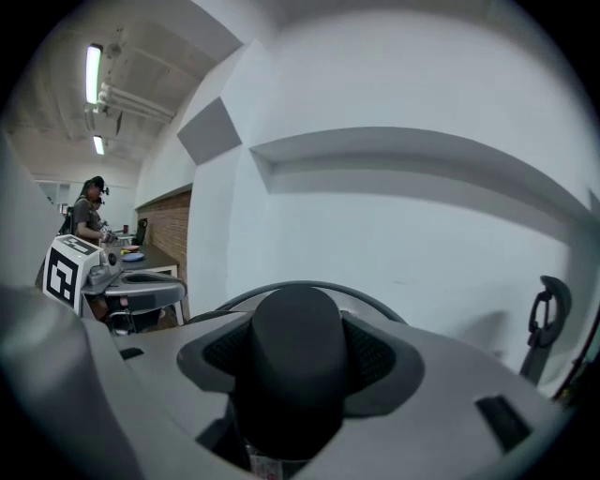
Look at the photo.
Camera-to-point at [412, 183] range? Roughly is fine. Reply in plain English. -> It's about 0.37 m away.
Work out how far the point at [277, 167] is from the camera's viewpoint. Roughly is fine. Reply in plain English. -> That's 0.60 m.
Range to the point at [386, 172]? Roughly is fine. Reply in plain English. -> I'd estimate 0.41 m.
So how far away from us is the point at [309, 255] in this picture? Roughly is fine. Reply in plain English. -> It's roughly 0.55 m from the lens.
For this image, determine the depth of the point at [335, 222]. Roughly is fine. Reply in plain English. -> The point at [335, 222] sits about 0.50 m away.
For the log: distance between the point at [386, 172] and the point at [309, 255]? Roughly is fine. Reply in plain English. -> It's about 0.41 m.
i need the depth for the point at [340, 216]
Roughly is fine. Reply in plain English. -> About 0.49 m.
How distant is the point at [412, 183] from the point at [277, 167]? Roughly is fine. Reply in plain English. -> Just about 0.54 m.
